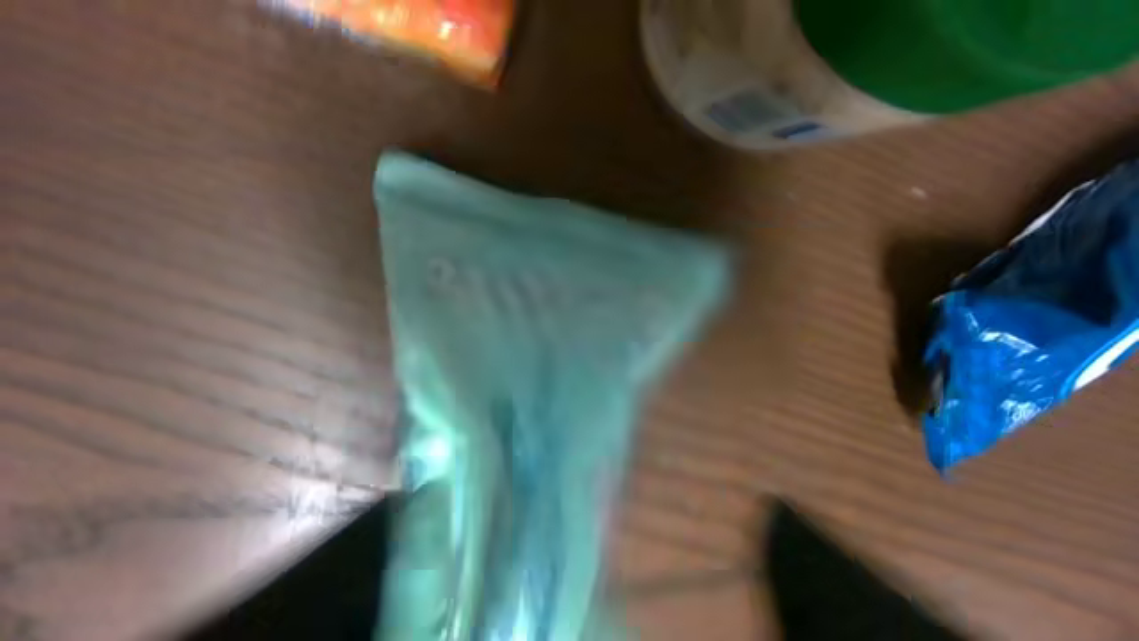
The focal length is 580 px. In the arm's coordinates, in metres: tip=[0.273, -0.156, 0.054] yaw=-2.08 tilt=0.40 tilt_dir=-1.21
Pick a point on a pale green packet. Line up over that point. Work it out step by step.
Pale green packet: pixel (552, 296)
Where the gripper would land: (508, 410)
Gap right in the image ≈ 0.012 m
Gap up in the image ≈ 0.031 m
Image right, in the arm's axes = (cos(yaw), sin(yaw)) = (cos(-2.08), sin(-2.08)) = (-0.487, -0.873)
Image up, in the arm's axes = (-sin(yaw), cos(yaw)) = (0.873, -0.487)
Move = gap right * image right + gap up * image up = 0.012 * (-0.487, -0.873) + 0.031 * (0.873, -0.487) = (0.021, -0.026) m
Goal = tip + move = (0.273, -0.156) + (0.021, -0.026) = (0.294, -0.182) m
Distance to move = sqrt(0.021^2 + (-0.026)^2) = 0.033 m
Already lined up (within 0.02 m)? 0.033 >= 0.02, so no
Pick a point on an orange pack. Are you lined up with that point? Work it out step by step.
Orange pack: pixel (456, 29)
Where the gripper would land: (508, 410)
Gap right in the image ≈ -0.013 m
Gap up in the image ≈ 0.093 m
Image right, in the arm's axes = (cos(yaw), sin(yaw)) = (cos(-2.08), sin(-2.08)) = (-0.487, -0.873)
Image up, in the arm's axes = (-sin(yaw), cos(yaw)) = (0.873, -0.487)
Move = gap right * image right + gap up * image up = -0.013 * (-0.487, -0.873) + 0.093 * (0.873, -0.487) = (0.088, -0.034) m
Goal = tip + move = (0.273, -0.156) + (0.088, -0.034) = (0.361, -0.190) m
Distance to move = sqrt(0.088^2 + (-0.034)^2) = 0.094 m
Lined up (within 0.02 m)? 0.094 >= 0.02, so no
